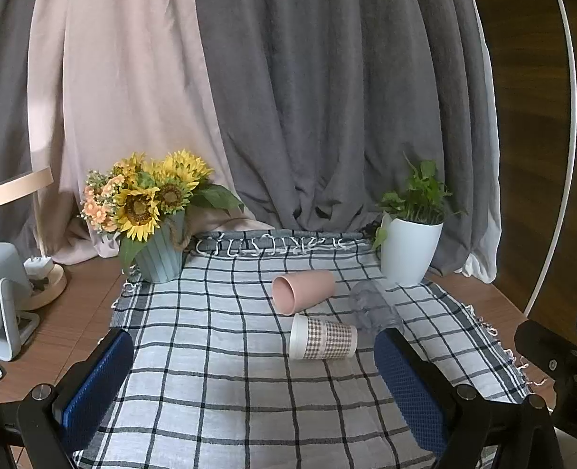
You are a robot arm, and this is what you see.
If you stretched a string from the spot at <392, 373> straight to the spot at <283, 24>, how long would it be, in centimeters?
~64.7cm
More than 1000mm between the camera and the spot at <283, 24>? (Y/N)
N
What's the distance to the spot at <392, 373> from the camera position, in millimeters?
~91mm
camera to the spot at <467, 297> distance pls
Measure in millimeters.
~585mm
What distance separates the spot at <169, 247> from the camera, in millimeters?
~563mm
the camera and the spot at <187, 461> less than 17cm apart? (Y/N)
N
